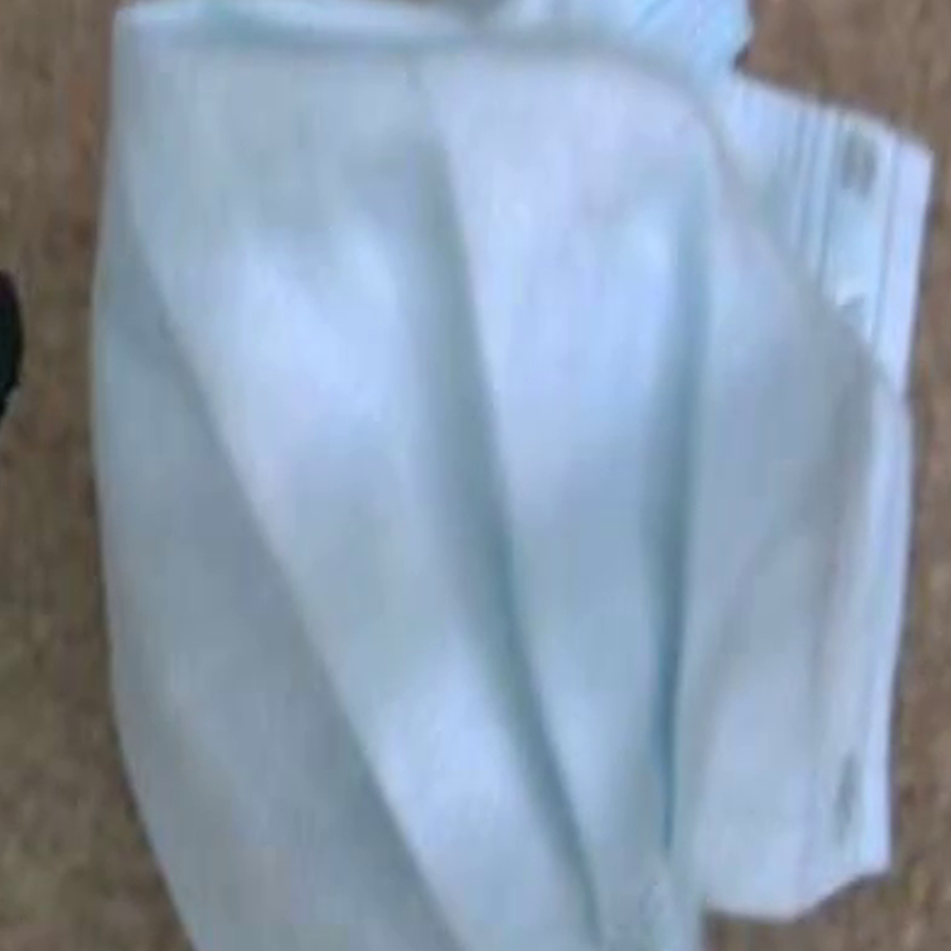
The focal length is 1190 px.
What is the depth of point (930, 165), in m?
0.163
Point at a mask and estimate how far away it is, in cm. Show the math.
Position in the image: (504, 494)
Edge pixels: (93, 440), (911, 440)
Apparent size = 911 - 93 = 818 px
Physical size ~ 8.7 cm
Distance = focal length * physical size / apparent size = 1190 * 8.7 / 818 = 12.7 cm
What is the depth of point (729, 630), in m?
0.118
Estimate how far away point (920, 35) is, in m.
0.172
